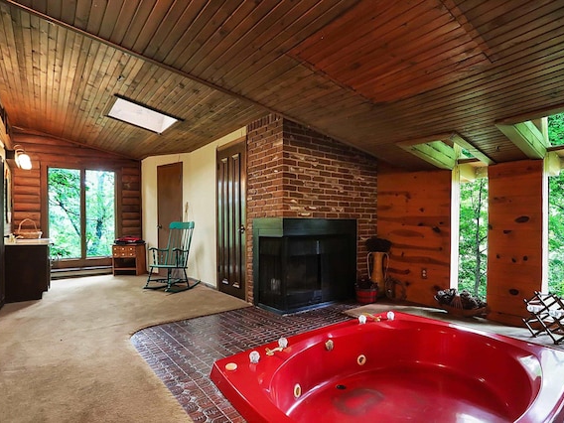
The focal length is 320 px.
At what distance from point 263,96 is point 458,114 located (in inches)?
69.9

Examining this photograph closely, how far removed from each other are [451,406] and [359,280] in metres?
2.22

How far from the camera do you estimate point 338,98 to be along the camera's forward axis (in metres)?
2.90

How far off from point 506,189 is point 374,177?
5.48 feet

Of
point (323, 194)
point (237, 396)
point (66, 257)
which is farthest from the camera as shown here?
point (66, 257)

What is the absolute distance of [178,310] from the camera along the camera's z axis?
3.83m

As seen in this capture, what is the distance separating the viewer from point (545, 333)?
2906 millimetres

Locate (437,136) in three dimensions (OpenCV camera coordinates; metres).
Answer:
(1.56, -0.75, 3.19)

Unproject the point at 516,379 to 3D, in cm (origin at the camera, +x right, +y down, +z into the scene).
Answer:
(146, 104, 196)

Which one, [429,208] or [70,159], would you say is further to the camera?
[70,159]

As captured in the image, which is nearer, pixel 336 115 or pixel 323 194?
pixel 336 115

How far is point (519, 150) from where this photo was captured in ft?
10.3

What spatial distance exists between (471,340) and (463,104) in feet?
6.07

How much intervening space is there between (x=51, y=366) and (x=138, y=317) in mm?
1209

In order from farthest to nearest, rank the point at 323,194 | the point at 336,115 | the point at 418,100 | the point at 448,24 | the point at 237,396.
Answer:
1. the point at 323,194
2. the point at 336,115
3. the point at 418,100
4. the point at 448,24
5. the point at 237,396

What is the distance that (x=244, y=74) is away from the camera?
9.19ft

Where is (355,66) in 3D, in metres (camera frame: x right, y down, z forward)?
(0.55, -1.09, 2.39)

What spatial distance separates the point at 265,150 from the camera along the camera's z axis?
156 inches

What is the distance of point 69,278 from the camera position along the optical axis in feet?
20.0

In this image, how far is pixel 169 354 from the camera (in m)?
2.54

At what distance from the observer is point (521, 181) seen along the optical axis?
10.8ft

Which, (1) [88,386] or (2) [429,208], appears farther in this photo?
(2) [429,208]

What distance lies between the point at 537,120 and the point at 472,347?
228 centimetres
